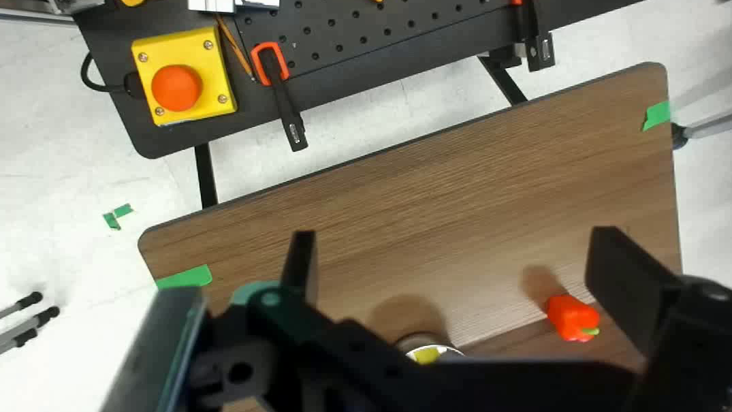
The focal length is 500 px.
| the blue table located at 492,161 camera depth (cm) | blue table not found |
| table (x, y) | 440,179 |
